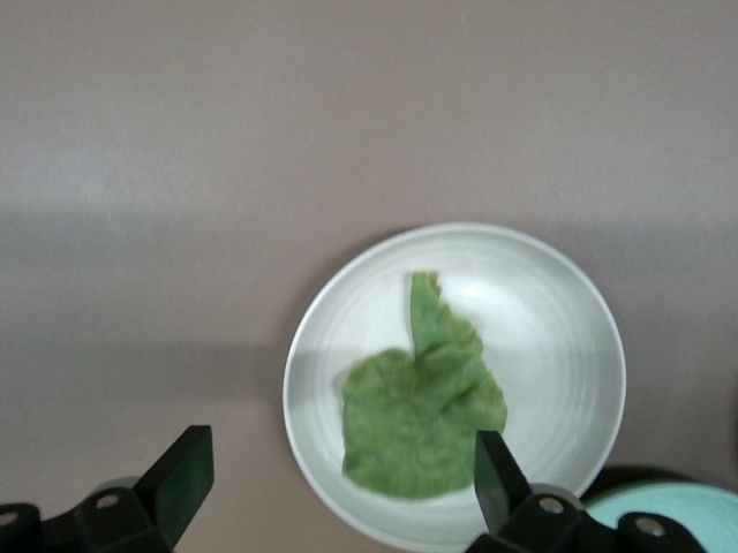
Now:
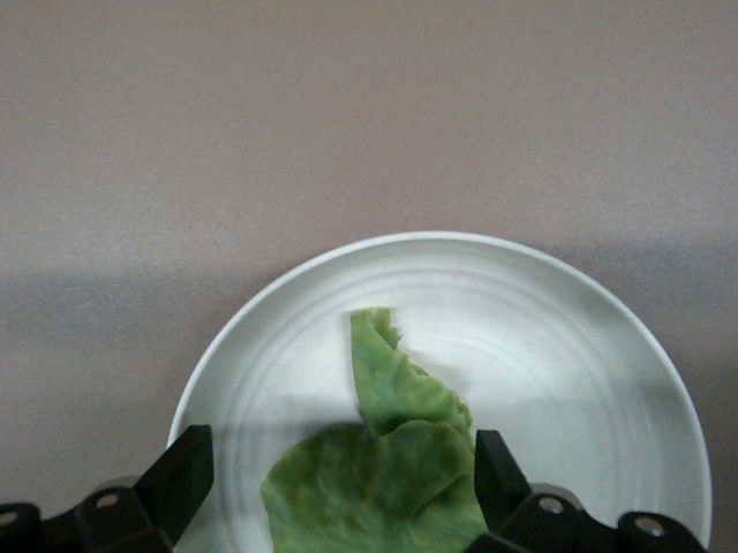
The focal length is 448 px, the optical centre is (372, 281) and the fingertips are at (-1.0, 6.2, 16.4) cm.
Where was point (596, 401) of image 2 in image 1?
[563, 343]
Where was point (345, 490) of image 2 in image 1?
[399, 388]
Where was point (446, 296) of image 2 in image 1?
[475, 266]
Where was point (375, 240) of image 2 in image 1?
[433, 228]
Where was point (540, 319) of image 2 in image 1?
[534, 287]
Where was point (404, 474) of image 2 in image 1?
[439, 380]
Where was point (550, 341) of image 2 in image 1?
[539, 302]
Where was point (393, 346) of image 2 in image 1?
[438, 297]
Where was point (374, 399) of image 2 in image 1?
[423, 330]
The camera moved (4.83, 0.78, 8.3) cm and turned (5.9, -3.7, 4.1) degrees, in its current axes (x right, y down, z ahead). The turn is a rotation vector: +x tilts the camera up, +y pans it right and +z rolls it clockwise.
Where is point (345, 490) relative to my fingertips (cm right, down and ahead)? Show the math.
Match in image 1: (399, 388)
Lens distortion: small
Corrected for the turn = (399, 388) rotated by (-5.9, 3.7, -4.1) degrees = (439, 436)
Parallax in x = 439 - 345 = 94 px
Pixels from centre = 439 - 372 = 67 px
Depth = (focal length * move right - pixels from centre * move ahead) / parallax = (448 * 4.83 - 67 * 8.3) / 94 = (2163.84 - 556.1) / 94 = 1607.74 / 94 = 17.1 cm
Right of the camera = (x - centre x) * depth / focal length = (345 - 372) * 17.1 / 448 = -1.0 cm
Down from the camera = (y - centre y) * depth / focal length = (490 - 281) * 17.1 / 448 = 8.0 cm
Offset = (right, down, depth) - fingertips = (-1.0, 8.0, 17.1) - (-1.0, 6.2, 16.4) = (0.0, 1.8, 0.7) cm
Between the fingers? no
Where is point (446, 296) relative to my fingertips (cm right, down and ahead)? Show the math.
Match in image 1: (475, 266)
Lens distortion: small
Corrected for the turn = (475, 266) rotated by (-5.9, 3.7, -4.1) degrees = (506, 304)
Parallax in x = 506 - 446 = 60 px
Pixels from centre = 506 - 372 = 134 px
Depth = (focal length * move right - pixels from centre * move ahead) / parallax = (448 * 4.83 - 134 * 8.3) / 60 = (2163.84 - 1112.2) / 60 = 1051.64 / 60 = 17.5 cm
Right of the camera = (x - centre x) * depth / focal length = (446 - 372) * 17.5 / 448 = 2.9 cm
Down from the camera = (y - centre y) * depth / focal length = (296 - 281) * 17.5 / 448 = 0.6 cm
Offset = (right, down, depth) - fingertips = (2.9, 0.6, 17.5) - (-1.0, 6.2, 16.4) = (3.9, -5.6, 1.1) cm
Between the fingers? no
